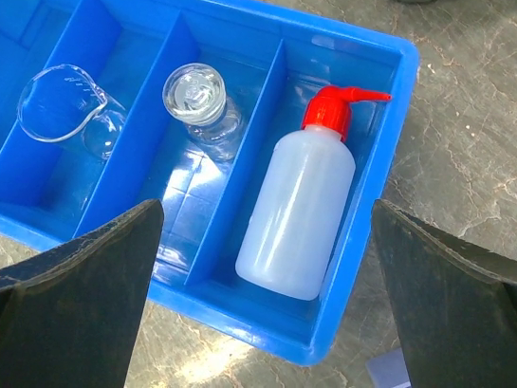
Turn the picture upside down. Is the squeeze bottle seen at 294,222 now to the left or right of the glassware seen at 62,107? Left
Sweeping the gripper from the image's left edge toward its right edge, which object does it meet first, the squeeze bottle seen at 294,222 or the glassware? The glassware
